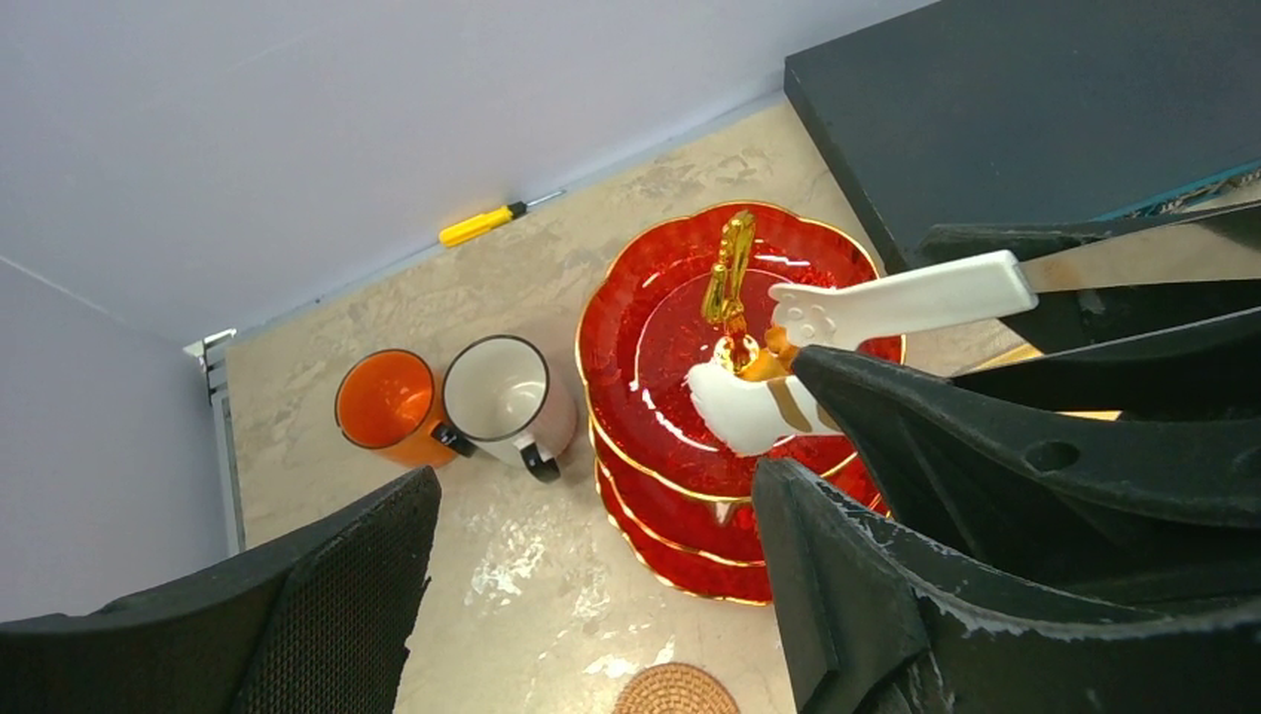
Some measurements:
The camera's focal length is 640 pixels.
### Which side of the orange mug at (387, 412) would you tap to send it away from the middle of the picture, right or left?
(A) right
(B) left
A

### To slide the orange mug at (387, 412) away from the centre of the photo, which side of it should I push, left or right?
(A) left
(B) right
B

